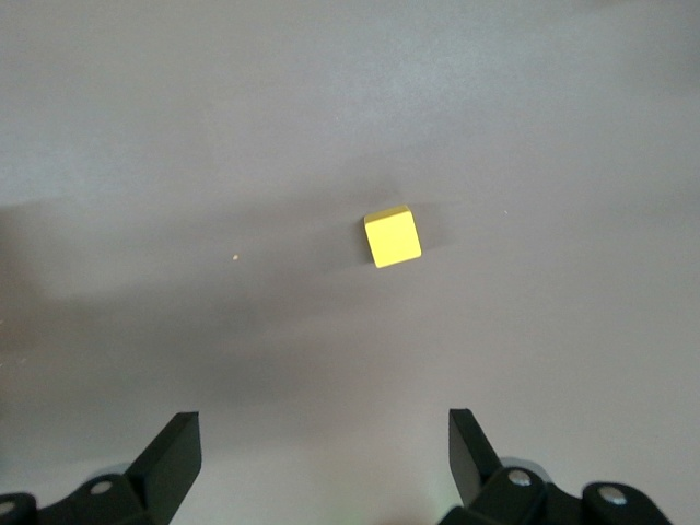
> Along the approach axis, how far is the yellow cube seen at 392,235 ahead of the jaws? Roughly is fine.
30 cm
> The yellow cube seen at 392,235 is on the left or the right of the end effector?
Right
